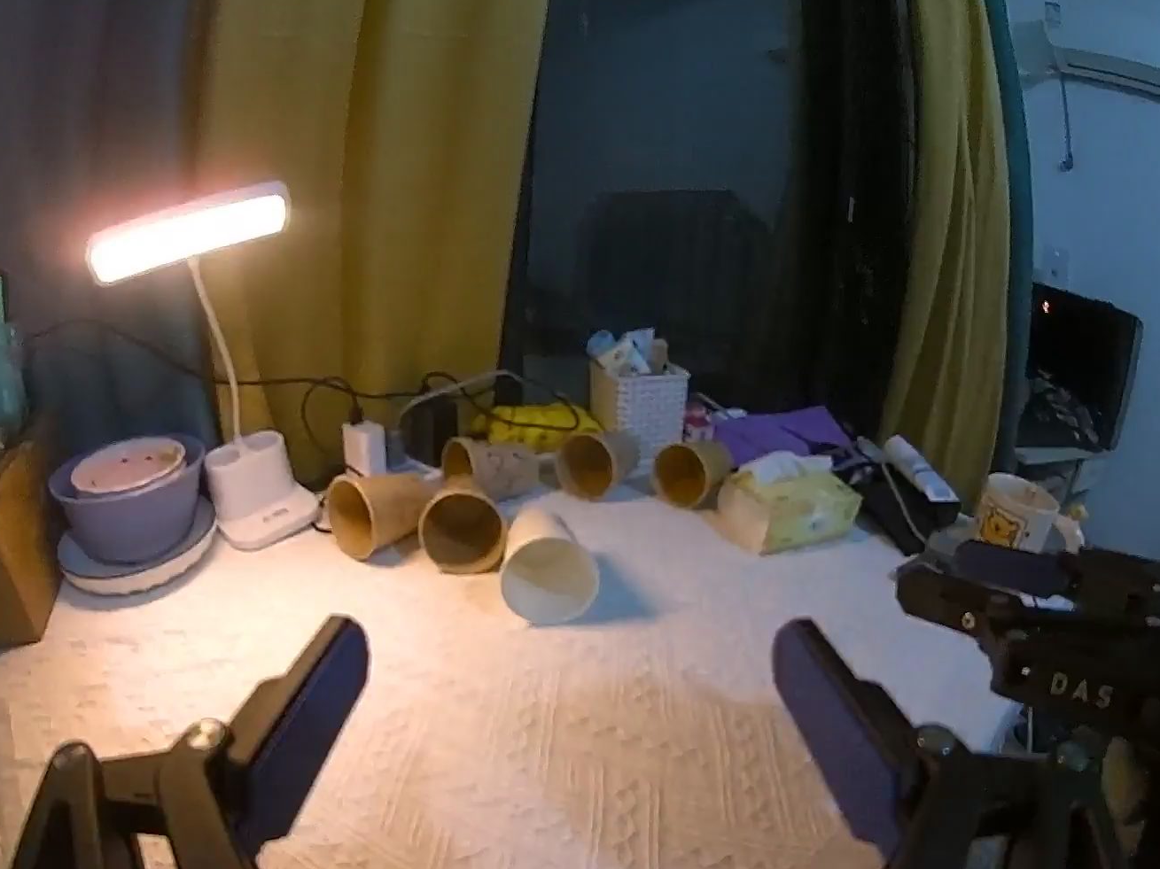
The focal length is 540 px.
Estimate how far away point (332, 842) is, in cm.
20.9
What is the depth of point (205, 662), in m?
0.30
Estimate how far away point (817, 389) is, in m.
1.17
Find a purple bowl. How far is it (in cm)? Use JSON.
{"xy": [128, 527], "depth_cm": 34.1}
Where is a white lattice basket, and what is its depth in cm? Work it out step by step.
Location: (646, 403)
Opposite edges: (594, 417), (683, 420)
Span in the image = √((683 - 594)² + (420 - 417)²) = 89 px
Physical span ≈ 11.0 cm
Distance from the camera = focal length × physical span / span in the image = 540 × 11.0 / 89 = 66.7 cm
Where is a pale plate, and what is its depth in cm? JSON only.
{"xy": [105, 579], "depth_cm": 32.4}
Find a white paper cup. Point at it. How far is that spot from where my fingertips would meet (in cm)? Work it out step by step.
Where the fingertips would meet: at (564, 621), depth ≈ 13.1 cm
White paper cup: at (548, 576), depth ≈ 38.7 cm
Forward = object depth - fingertip depth = 38.7 - 13.1 = 25.6 cm
Right of the fingertips ≈ -1.2 cm
Down from the fingertips ≈ 3.4 cm
Straight-line distance = √(forward² + right² + down²) = √(25.6² + (-1.2)² + 3.4²) = 25.9 cm
